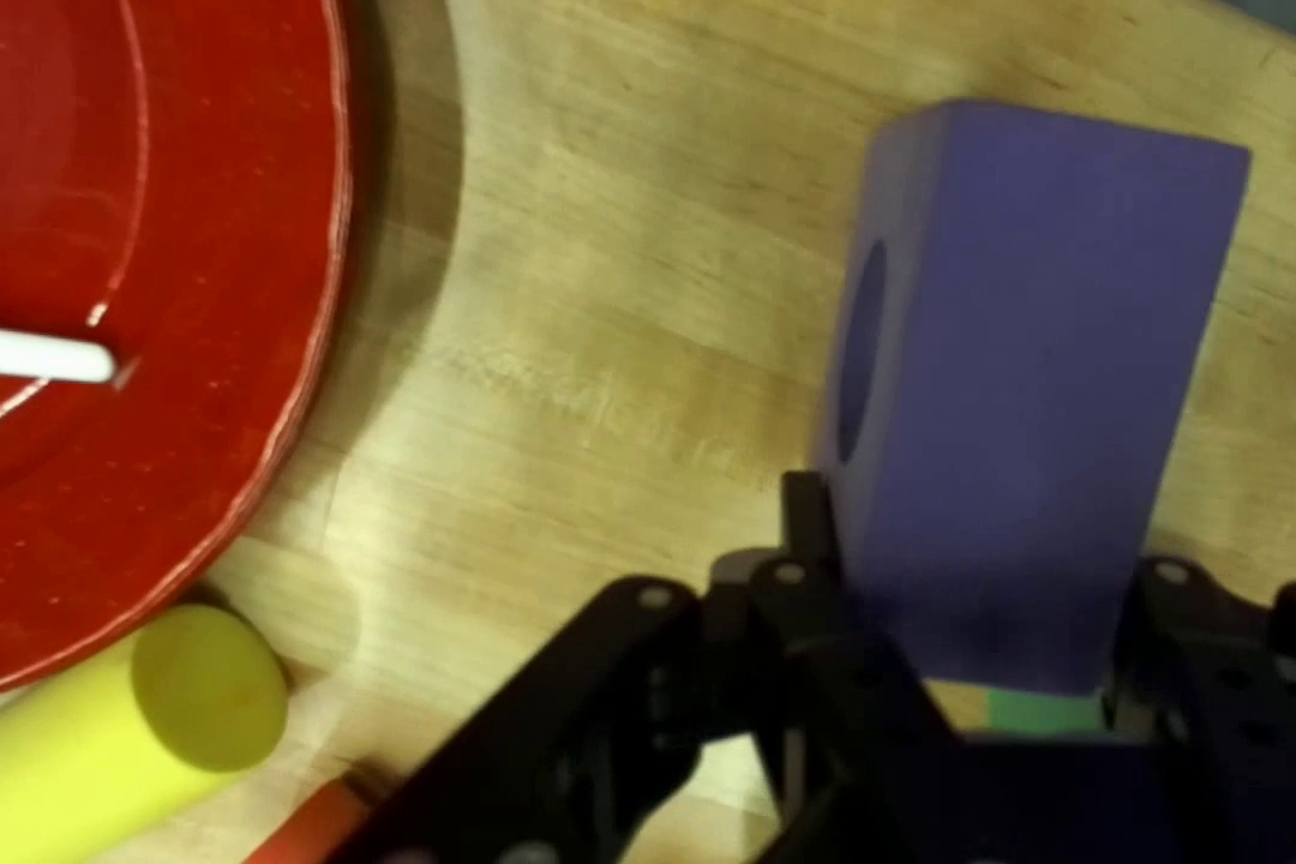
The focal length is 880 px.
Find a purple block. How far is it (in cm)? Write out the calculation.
Location: (1056, 360)
Edges: (959, 681), (1066, 115)
Size in the image = sqrt((1066 - 959)^2 + (681 - 115)^2) = 576 px
Physical size: about 7.5 cm
Distance from the camera = focal length * physical size / size in the image = 880 * 7.5 / 576 = 11.5 cm
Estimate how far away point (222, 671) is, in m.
0.186
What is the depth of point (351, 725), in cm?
21.0
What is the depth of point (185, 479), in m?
0.170
